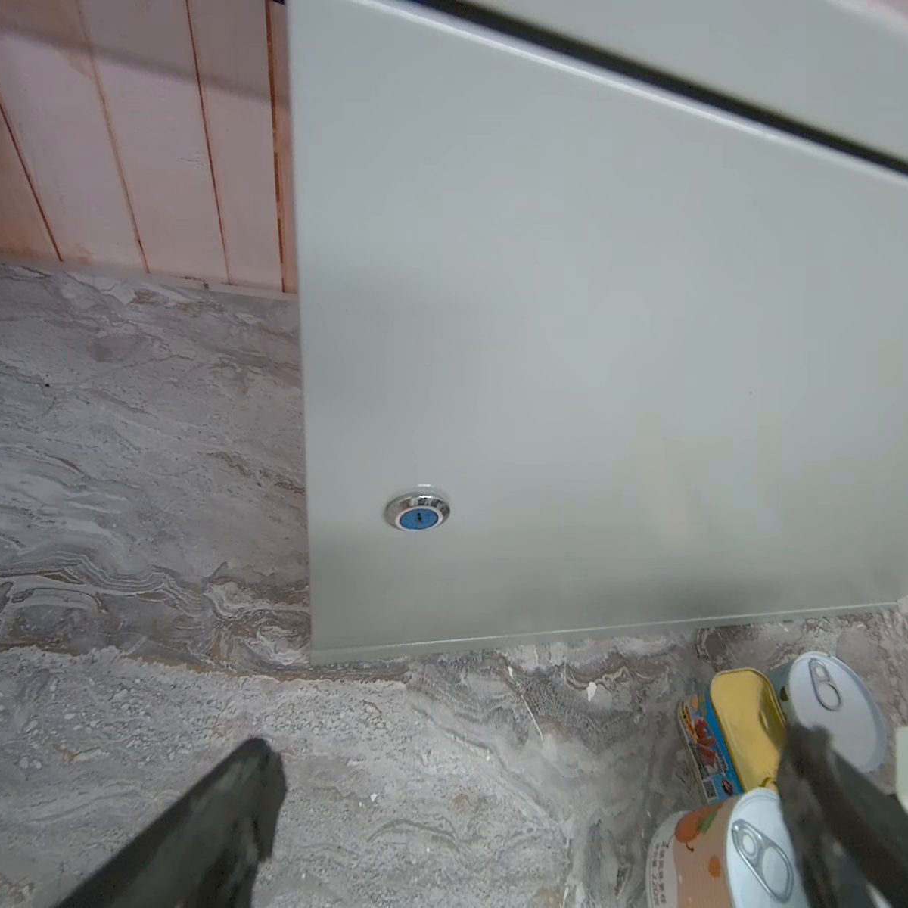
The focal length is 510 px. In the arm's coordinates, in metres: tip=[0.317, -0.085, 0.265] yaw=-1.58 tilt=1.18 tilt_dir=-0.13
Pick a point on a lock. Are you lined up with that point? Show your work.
Lock: pixel (419, 515)
Going straight down, the gripper lands at: (390, 870)
Error right in the picture ≈ -0.021 m (measured parallel to the ground, though from here the point appears right of the landing spot)
Error up in the picture ≈ 0.100 m
Picture right, in the arm's axes = (cos(yaw), sin(yaw)) = (cos(-1.58), sin(-1.58)) = (-0.009, -1.000)
Picture up, in the arm's axes = (-sin(yaw), cos(yaw)) = (1.000, -0.009)
Move = error right × picture right + error up × picture up = -0.021 × (-0.009, -1.000) + 0.100 × (1.000, -0.009) = (0.100, 0.020) m
Goal = tip + move = (0.317, -0.085) + (0.100, 0.020) = (0.417, -0.065) m
Length of the move = √(0.100² + 0.020²) = 0.102 m
Lined up (within 0.02 m)? 0.102 ≥ 0.02, so no
